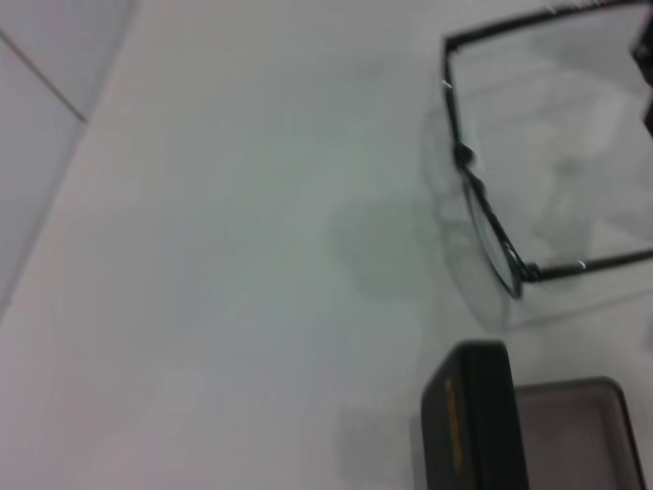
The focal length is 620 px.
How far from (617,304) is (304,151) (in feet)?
0.636

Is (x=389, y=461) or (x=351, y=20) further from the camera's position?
(x=351, y=20)

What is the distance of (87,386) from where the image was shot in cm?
34.6

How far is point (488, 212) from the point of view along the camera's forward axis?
32.2 centimetres

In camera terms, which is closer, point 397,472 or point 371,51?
point 397,472

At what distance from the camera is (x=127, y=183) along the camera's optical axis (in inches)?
16.10

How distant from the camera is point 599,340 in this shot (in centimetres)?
28.0

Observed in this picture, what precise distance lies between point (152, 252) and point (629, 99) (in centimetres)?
28.1

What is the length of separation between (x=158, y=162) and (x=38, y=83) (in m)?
0.085

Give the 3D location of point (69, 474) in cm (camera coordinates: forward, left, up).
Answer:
(32.4, 12.9, -11.7)

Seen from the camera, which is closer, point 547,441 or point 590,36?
point 547,441

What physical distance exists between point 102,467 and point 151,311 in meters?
0.085

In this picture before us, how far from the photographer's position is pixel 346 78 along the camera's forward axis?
0.401 meters

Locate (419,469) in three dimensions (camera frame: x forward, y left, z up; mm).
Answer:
(276, -44, -97)

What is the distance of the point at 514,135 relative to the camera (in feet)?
1.130

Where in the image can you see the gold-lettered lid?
(464, 429)

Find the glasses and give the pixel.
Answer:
(480, 199)

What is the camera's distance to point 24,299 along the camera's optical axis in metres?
0.385

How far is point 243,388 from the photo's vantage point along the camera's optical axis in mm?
319
